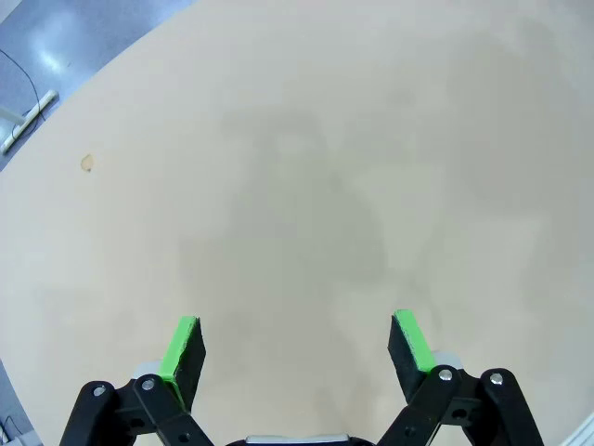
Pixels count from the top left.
Input: Which of the spot at 244,315 and the spot at 101,51 is at the greater distance from the camera?
Output: spot at 101,51
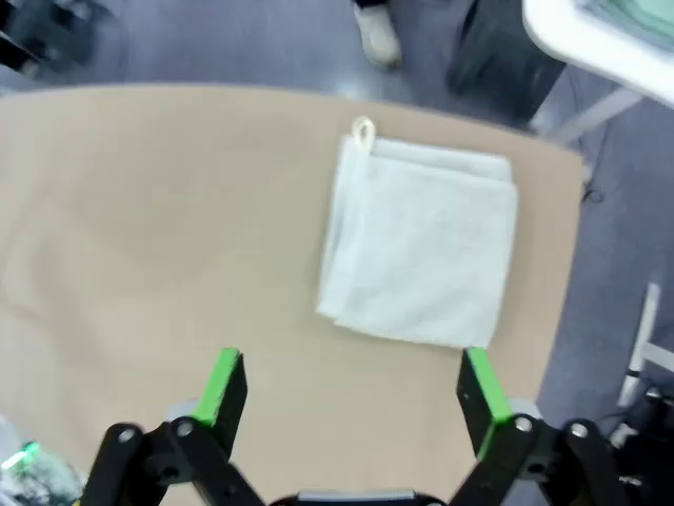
Input: Which of the spot at 85,383 and the spot at 532,419 is at the greater distance from the camera?
Output: spot at 85,383
